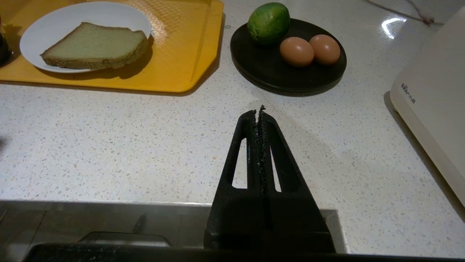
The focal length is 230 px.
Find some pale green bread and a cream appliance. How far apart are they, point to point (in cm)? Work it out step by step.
Pale green bread: pixel (96, 46), depth ≈ 36.2 cm
Cream appliance: pixel (432, 94), depth ≈ 28.9 cm
Difference across the image ≈ 47.2 cm
Depth difference = 36.2 - 28.9 = 7.3 cm
Straight-line distance = √(difference across the image² + depth difference²) = √(47.2² + 7.3²) = 47.8 cm
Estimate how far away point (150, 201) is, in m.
0.263
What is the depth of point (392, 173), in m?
0.304
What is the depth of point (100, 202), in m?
0.258
